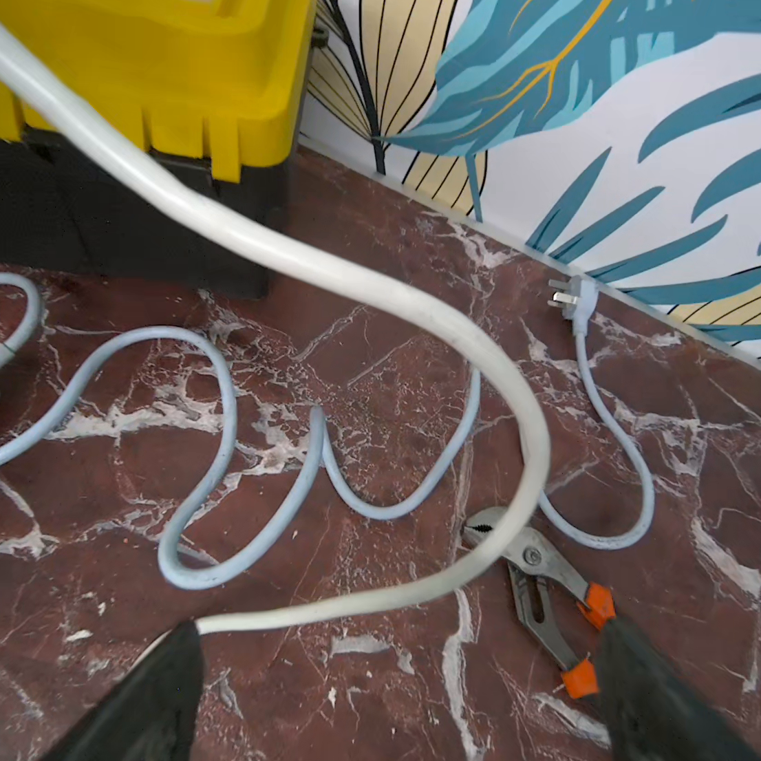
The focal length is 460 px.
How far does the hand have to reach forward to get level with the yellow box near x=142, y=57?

Roughly 178 mm.

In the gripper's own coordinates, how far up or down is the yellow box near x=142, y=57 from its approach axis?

115 mm up.

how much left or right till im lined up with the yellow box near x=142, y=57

115 mm to the left.

